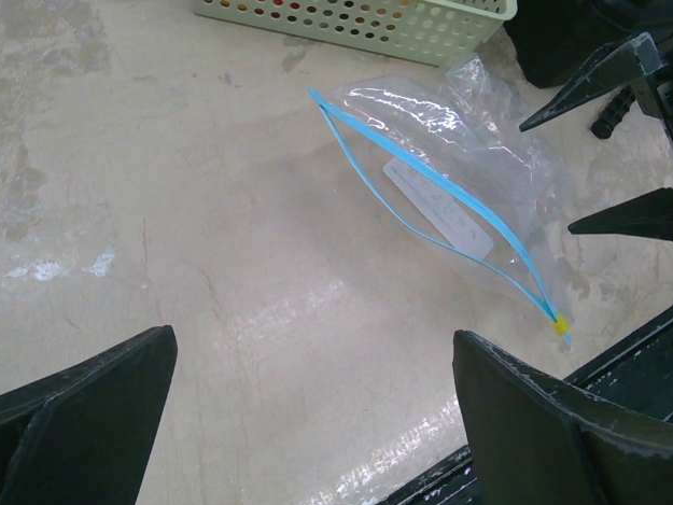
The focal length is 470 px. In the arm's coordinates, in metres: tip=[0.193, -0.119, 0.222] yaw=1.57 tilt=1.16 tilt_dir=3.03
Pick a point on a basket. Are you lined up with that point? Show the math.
Basket: pixel (422, 31)
Going straight down, the gripper lands at: (254, 379)
Offset right in the picture ≈ 0.131 m
Offset up in the picture ≈ 0.310 m
Picture right, in the arm's axes = (cos(yaw), sin(yaw)) = (cos(1.57), sin(1.57)) = (0.001, 1.000)
Picture up, in the arm's axes = (-sin(yaw), cos(yaw)) = (-1.000, 0.001)
Move = offset right × picture right + offset up × picture up = 0.131 × (0.001, 1.000) + 0.310 × (-1.000, 0.001) = (-0.310, 0.131) m
Goal = tip + move = (0.193, -0.119) + (-0.310, 0.131) = (-0.117, 0.012) m
Distance to move = √((-0.310)² + 0.131²) = 0.337 m
Lined up (within 0.02 m)? 0.337 ≥ 0.02, so no
